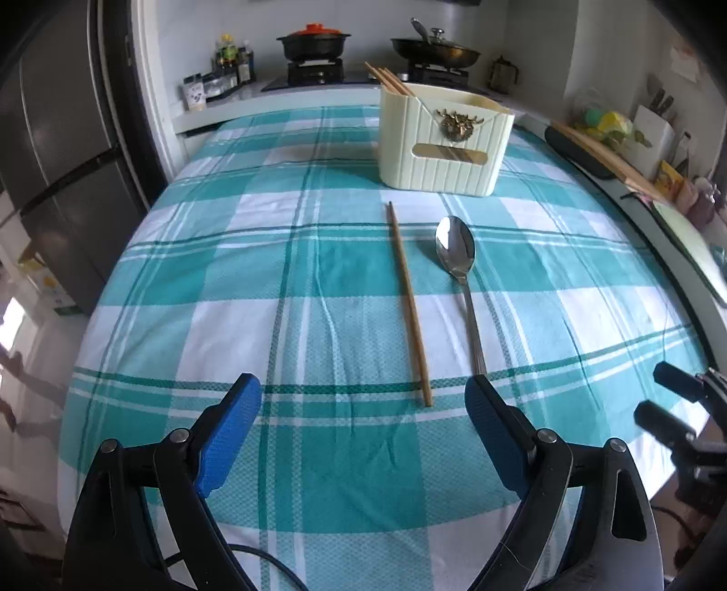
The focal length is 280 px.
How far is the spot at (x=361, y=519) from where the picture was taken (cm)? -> approx. 12.6 centimetres
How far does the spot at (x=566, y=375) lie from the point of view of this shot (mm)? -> approx. 182 millimetres
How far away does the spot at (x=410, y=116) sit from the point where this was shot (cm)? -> approx. 25.8 centimetres
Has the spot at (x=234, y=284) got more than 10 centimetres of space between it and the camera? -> yep
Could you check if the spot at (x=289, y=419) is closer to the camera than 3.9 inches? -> nope
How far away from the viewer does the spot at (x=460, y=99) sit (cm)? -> approx. 32.4 centimetres
